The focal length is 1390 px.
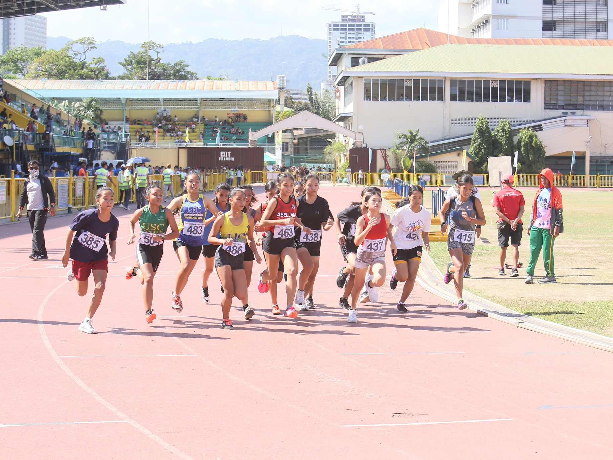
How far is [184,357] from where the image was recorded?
48.5ft

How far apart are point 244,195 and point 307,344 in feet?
8.57

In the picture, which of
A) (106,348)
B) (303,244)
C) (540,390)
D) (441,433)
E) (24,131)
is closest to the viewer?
(441,433)

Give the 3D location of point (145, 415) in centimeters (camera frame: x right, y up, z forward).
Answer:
(-129, -149, 1119)

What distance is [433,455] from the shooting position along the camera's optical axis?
381 inches

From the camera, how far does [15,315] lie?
1877 cm

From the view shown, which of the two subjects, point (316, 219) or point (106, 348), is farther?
point (316, 219)

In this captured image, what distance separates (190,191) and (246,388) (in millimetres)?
7478

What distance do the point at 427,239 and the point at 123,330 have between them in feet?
15.4

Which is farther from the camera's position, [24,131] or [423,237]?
[24,131]

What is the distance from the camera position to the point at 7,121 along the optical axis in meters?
71.4

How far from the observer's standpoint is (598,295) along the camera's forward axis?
71.1 feet

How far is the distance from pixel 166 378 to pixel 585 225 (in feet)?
114

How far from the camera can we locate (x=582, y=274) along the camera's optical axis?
26.1 m

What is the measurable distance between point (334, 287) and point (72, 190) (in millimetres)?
32502

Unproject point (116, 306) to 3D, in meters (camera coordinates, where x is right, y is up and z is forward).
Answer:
(-2.76, -1.11, 20.20)

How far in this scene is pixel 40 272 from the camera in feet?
86.5

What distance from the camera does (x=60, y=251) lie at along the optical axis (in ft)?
107

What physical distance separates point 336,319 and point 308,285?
1.24 m

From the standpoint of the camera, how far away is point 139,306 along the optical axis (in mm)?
20158

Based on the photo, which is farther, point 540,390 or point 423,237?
point 423,237

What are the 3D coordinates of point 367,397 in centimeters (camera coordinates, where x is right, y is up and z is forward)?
(53, -146, 1217)

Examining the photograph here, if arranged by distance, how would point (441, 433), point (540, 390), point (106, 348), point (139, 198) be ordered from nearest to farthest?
point (441, 433) → point (540, 390) → point (106, 348) → point (139, 198)
